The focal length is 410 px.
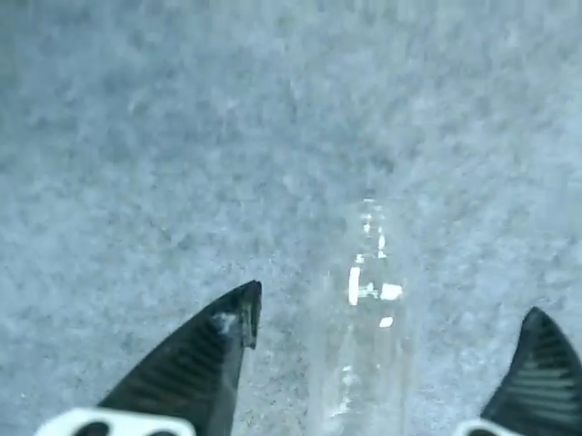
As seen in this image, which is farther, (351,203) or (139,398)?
(351,203)

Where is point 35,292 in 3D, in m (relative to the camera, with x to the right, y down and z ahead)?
(-0.109, 0.030, 0.169)

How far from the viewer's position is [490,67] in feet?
0.464

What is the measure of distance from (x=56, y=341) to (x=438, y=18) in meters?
0.197

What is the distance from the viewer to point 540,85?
0.470ft

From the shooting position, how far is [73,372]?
0.183 metres

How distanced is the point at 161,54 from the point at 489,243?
14.0 centimetres

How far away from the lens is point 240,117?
0.478 feet

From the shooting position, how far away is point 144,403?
0.250 ft

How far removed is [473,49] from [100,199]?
144 mm

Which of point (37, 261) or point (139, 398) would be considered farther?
point (37, 261)

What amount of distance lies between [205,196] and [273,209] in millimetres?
26

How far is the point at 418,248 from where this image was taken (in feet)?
0.536

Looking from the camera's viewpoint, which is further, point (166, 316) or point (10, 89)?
point (166, 316)

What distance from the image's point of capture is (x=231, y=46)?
13.8 centimetres

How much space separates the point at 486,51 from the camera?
5.50 inches

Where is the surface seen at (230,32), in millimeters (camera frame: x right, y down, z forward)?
(-23, -62, 137)
